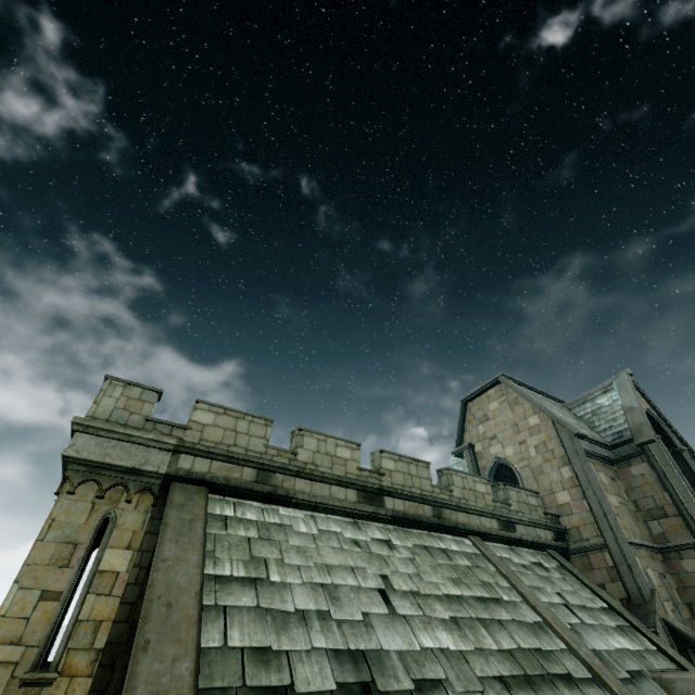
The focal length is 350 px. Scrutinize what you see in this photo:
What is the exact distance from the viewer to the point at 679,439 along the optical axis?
16.9m

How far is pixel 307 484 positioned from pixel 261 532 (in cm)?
202

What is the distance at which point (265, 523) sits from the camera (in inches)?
321

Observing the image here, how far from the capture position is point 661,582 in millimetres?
12562

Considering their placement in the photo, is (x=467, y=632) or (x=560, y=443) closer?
(x=467, y=632)

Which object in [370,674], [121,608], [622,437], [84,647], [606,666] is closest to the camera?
[370,674]

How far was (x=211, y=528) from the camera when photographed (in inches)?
287

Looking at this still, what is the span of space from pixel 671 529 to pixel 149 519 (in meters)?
18.4

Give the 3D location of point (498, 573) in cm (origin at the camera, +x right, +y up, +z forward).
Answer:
(448, -669, 1027)

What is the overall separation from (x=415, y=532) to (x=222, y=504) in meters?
5.93

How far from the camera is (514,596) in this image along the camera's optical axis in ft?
31.0

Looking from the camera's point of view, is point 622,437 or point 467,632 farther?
point 622,437

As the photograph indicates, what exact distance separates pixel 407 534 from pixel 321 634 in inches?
194

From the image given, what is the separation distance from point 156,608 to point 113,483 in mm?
3392

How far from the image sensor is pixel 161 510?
7691 millimetres

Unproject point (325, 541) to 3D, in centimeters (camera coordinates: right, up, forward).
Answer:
(-54, -470, 842)

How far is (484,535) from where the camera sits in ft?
39.3

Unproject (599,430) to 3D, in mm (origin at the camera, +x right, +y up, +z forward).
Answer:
(12590, -4143, 17328)

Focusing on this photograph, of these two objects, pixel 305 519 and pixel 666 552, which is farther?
pixel 666 552

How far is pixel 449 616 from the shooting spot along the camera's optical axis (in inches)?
302

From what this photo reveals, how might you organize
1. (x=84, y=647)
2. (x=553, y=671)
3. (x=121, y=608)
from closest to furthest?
(x=84, y=647)
(x=121, y=608)
(x=553, y=671)

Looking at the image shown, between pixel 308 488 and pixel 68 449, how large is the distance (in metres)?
5.57

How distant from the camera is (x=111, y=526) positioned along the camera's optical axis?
23.3 feet
